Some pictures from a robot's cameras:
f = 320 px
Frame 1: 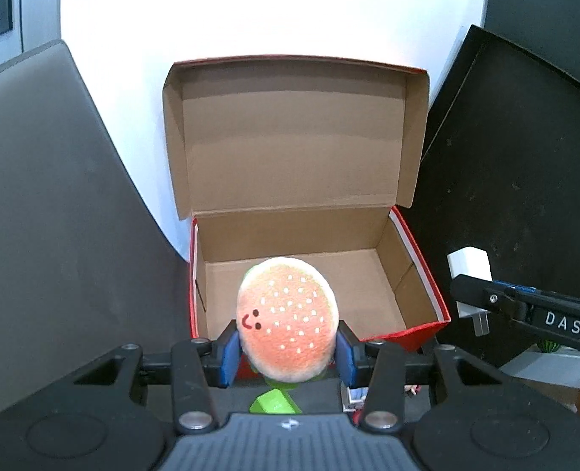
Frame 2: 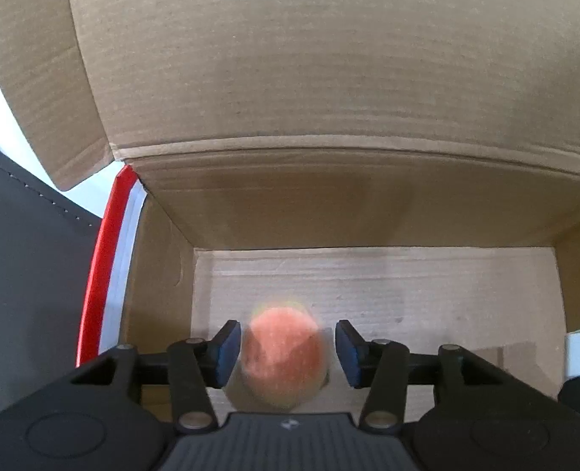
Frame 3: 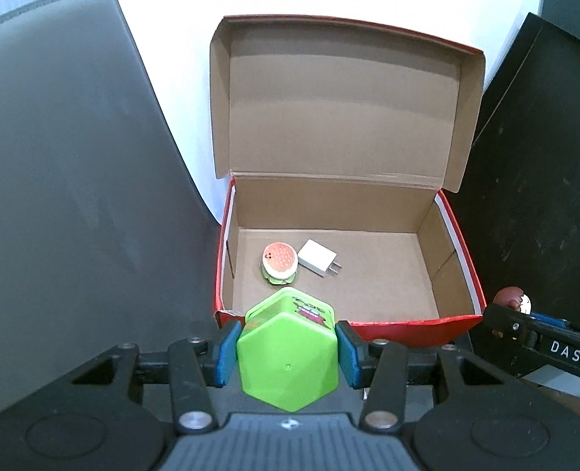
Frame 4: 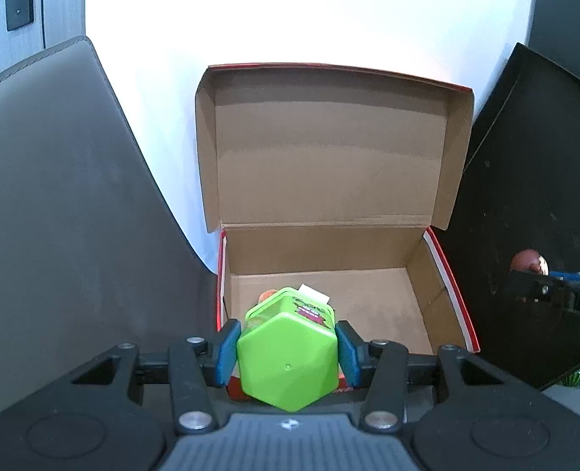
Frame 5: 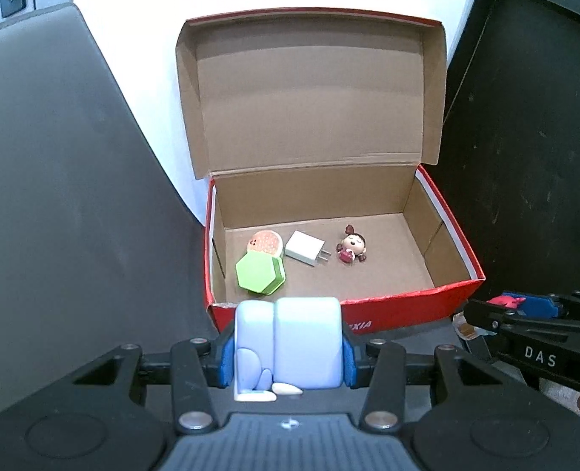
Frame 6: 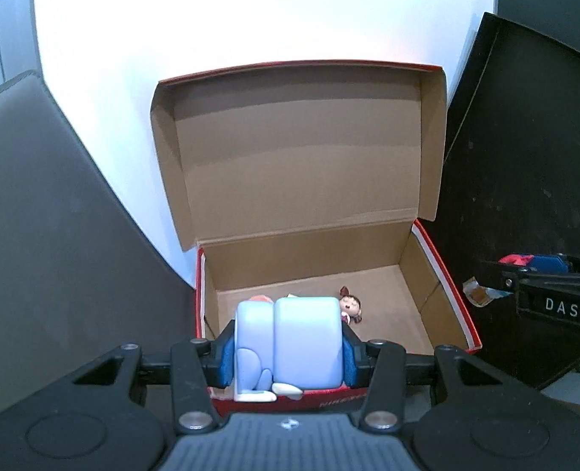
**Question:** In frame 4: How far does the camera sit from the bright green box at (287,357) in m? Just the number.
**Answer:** 0.119

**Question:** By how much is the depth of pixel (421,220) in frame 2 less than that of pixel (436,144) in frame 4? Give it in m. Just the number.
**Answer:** 0.170

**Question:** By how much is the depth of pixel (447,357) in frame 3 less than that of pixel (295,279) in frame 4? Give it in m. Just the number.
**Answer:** 0.393

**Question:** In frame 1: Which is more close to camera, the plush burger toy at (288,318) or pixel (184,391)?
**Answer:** pixel (184,391)

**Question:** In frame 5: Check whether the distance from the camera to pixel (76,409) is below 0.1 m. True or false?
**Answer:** True.

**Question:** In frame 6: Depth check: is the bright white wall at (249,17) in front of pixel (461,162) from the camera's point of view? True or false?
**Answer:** True.

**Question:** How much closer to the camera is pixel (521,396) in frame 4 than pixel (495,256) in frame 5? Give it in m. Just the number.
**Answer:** 0.290

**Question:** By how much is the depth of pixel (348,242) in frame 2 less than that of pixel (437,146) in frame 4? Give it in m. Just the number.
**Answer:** 0.146

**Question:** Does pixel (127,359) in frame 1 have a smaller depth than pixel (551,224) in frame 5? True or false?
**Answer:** True.

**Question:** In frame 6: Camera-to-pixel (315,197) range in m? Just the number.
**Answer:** 0.392

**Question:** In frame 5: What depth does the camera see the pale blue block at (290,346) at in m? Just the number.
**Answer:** 0.117

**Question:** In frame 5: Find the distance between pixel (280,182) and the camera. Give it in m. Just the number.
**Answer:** 0.437

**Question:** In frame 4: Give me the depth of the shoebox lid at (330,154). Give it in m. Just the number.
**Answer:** 0.370

